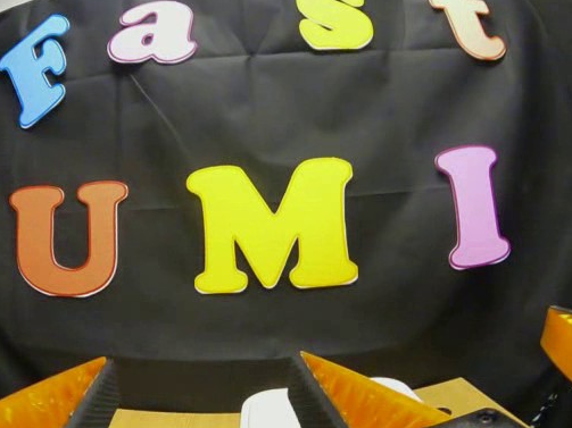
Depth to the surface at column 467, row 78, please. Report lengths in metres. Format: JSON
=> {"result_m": 0.727}
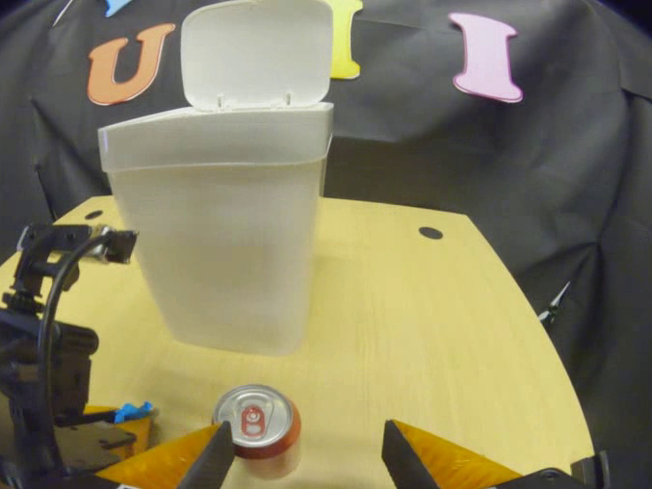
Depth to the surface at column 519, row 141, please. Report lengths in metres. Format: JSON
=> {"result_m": 0.604}
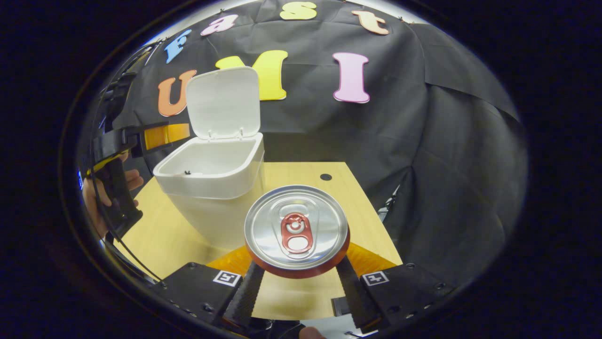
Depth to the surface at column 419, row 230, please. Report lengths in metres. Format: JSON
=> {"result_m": 0.628}
